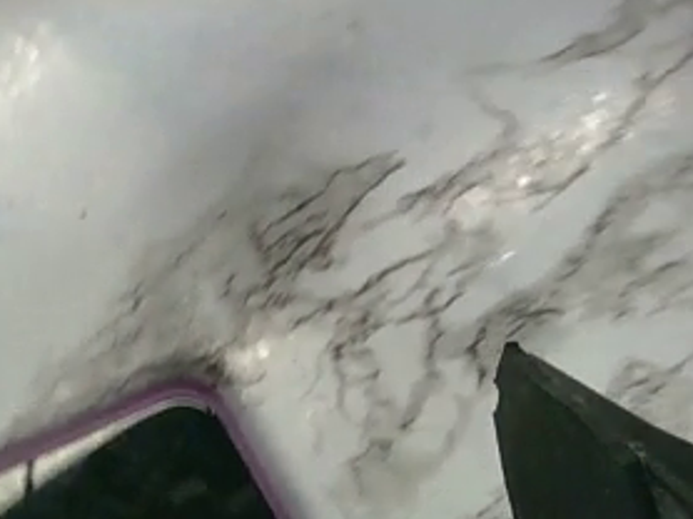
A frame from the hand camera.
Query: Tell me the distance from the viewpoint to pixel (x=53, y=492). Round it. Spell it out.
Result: Twenty-four centimetres
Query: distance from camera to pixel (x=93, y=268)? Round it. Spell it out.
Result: Twenty-three centimetres
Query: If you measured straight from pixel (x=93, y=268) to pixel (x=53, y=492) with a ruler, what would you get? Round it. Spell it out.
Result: Six centimetres
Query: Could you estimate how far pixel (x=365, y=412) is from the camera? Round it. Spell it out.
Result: Twenty-five centimetres
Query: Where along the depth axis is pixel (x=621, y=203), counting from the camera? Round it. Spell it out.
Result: Twenty-four centimetres
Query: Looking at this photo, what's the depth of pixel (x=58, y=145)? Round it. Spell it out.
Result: Twenty-two centimetres
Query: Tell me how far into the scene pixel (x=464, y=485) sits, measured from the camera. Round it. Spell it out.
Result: Twenty-five centimetres
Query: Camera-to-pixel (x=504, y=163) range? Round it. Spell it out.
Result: Twenty-three centimetres
